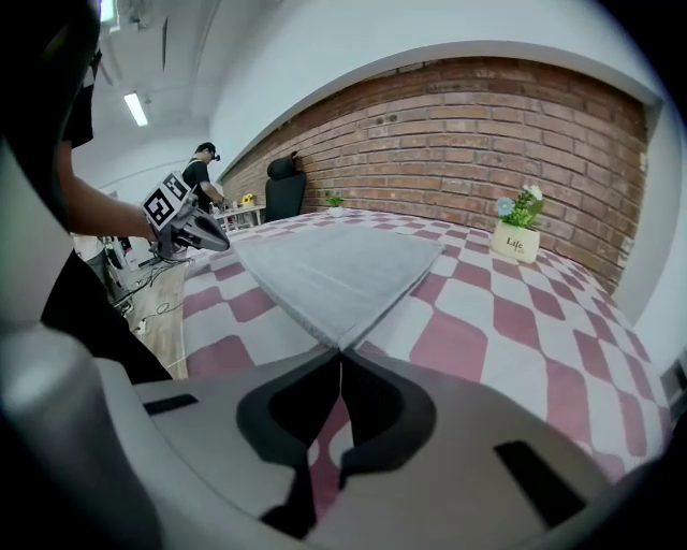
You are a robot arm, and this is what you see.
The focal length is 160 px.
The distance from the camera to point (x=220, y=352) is 12.6 centimeters.
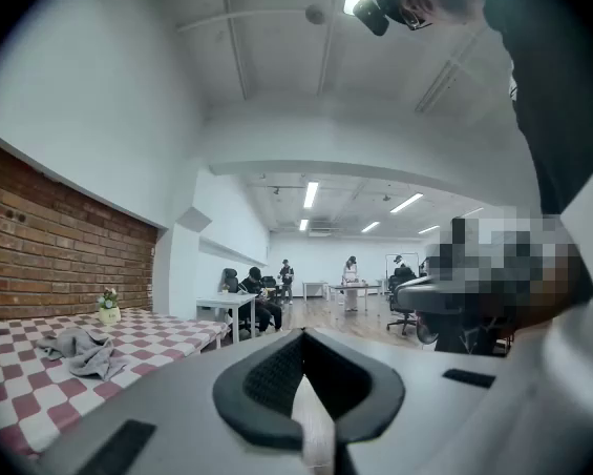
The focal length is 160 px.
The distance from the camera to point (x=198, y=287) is 184.5 centimeters.
